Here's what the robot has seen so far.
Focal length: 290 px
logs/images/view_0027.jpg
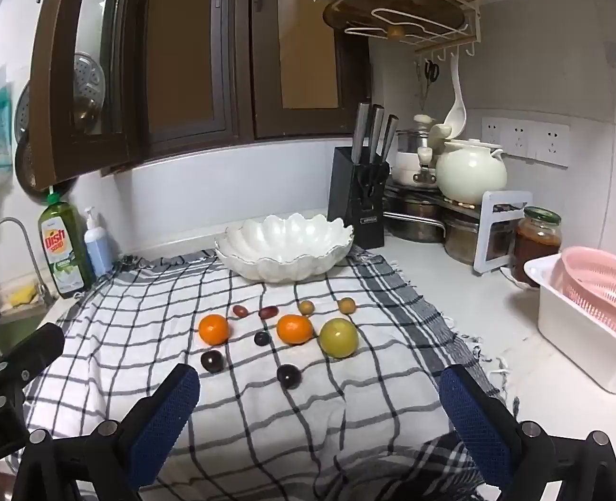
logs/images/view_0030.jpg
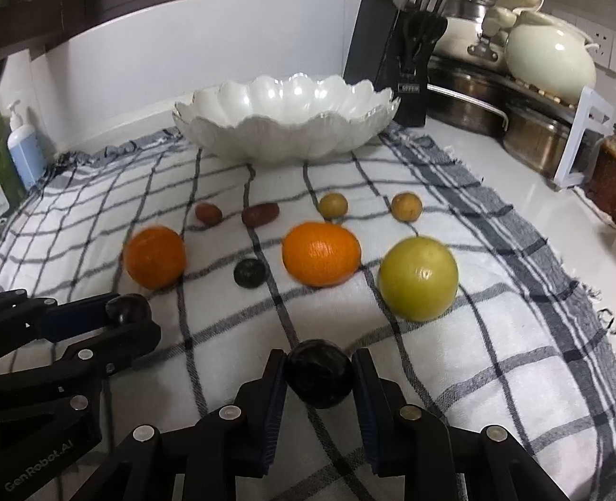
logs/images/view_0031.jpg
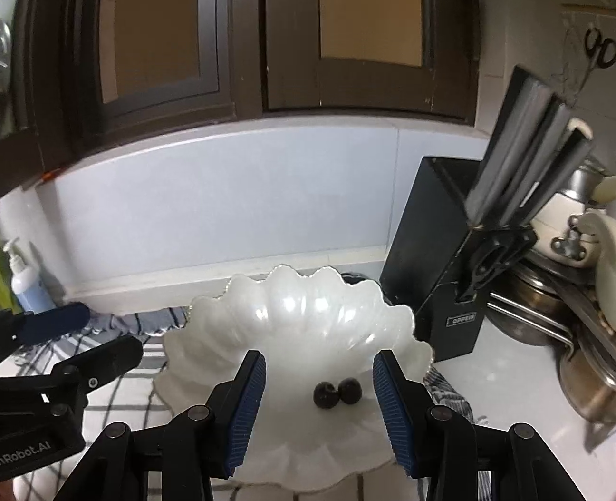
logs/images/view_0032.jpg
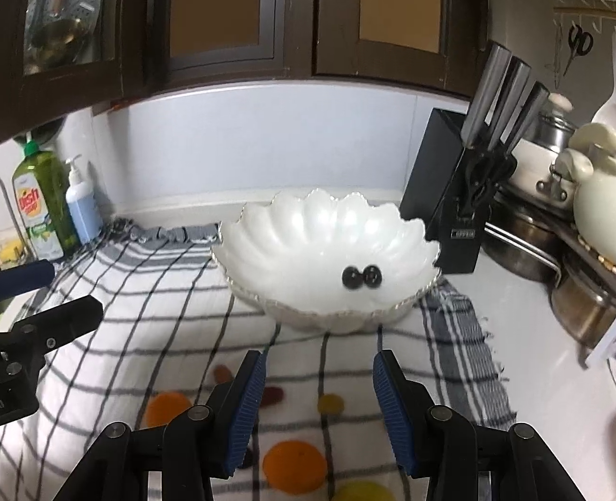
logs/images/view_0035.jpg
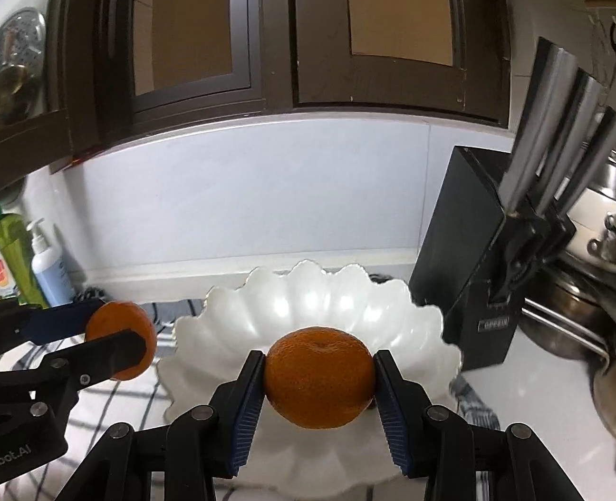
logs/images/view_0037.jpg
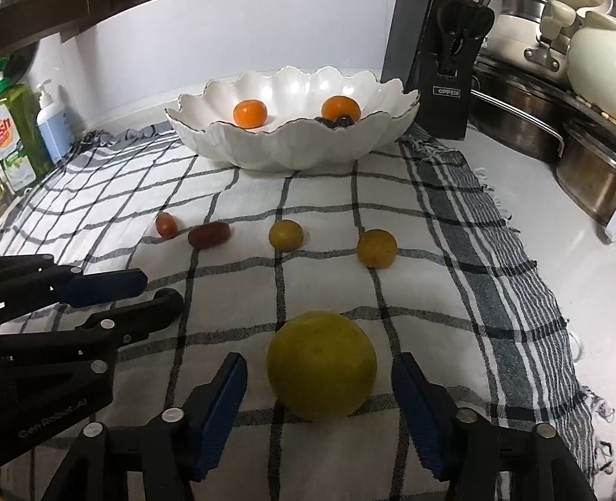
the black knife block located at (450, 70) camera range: 292 mm
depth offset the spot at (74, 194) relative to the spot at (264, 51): -101 mm
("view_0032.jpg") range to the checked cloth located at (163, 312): 336 mm
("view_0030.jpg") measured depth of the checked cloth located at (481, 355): 141 mm
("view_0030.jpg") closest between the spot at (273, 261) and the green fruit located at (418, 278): The green fruit located at (418, 278)
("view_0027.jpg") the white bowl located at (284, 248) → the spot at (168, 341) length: 361 mm
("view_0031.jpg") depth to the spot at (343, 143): 366 mm
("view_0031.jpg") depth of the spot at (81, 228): 355 mm
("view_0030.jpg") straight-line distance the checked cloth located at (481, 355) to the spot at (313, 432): 105 mm
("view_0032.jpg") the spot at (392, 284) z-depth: 362 mm
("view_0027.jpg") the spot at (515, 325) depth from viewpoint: 357 mm
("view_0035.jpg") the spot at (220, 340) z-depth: 317 mm
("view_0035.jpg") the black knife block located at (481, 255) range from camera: 216 mm
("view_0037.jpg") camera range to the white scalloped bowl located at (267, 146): 221 mm
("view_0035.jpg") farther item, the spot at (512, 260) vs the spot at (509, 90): The spot at (509, 90)
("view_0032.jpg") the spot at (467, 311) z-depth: 335 mm
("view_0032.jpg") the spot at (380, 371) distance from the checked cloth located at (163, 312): 318 mm
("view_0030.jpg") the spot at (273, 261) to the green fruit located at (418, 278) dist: 100 mm
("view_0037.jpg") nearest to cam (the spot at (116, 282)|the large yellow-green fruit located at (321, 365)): The large yellow-green fruit located at (321, 365)
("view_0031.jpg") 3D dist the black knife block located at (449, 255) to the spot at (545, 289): 183 mm
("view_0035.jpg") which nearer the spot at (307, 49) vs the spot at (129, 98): The spot at (307, 49)
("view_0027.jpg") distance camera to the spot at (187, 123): 750 mm
